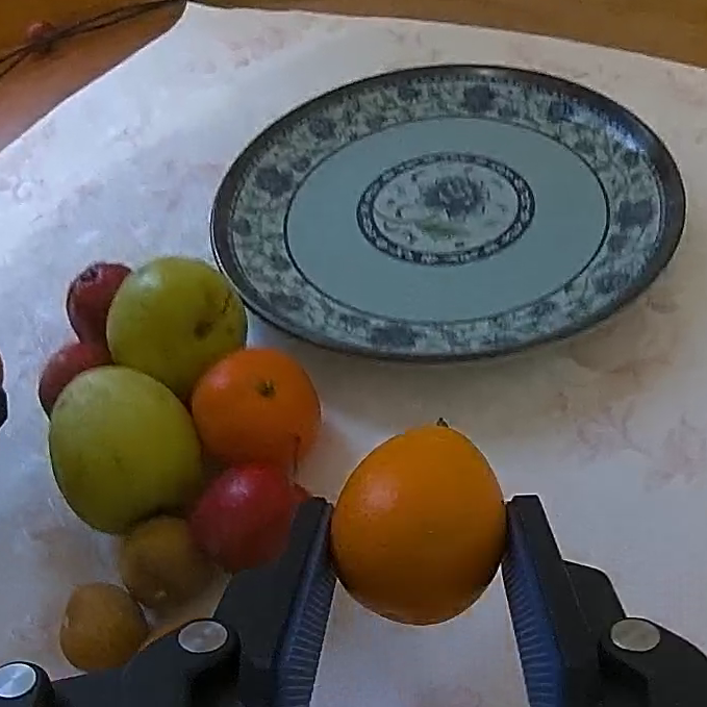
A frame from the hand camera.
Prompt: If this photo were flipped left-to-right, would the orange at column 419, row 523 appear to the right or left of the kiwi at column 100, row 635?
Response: left

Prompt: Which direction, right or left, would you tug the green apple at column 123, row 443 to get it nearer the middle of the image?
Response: right

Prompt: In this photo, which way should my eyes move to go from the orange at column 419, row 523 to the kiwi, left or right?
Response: left

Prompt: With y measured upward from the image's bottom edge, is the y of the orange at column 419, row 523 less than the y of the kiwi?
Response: no

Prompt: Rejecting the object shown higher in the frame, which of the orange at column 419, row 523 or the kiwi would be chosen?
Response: the kiwi

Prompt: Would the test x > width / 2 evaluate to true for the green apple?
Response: no

